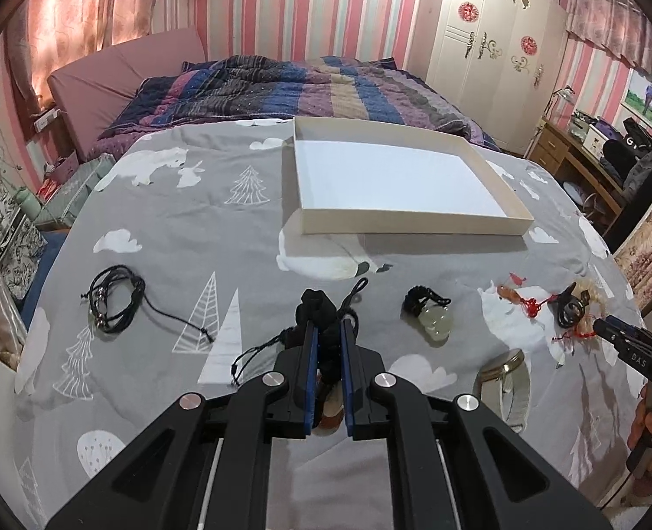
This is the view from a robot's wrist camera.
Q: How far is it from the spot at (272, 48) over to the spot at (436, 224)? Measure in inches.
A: 114.0 in
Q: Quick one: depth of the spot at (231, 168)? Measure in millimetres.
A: 335 mm
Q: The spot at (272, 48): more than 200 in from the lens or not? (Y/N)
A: N
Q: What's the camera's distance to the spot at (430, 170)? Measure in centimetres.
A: 38.9 cm
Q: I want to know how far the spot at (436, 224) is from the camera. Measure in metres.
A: 0.280 m
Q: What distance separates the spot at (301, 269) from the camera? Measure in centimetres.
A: 24.4 cm
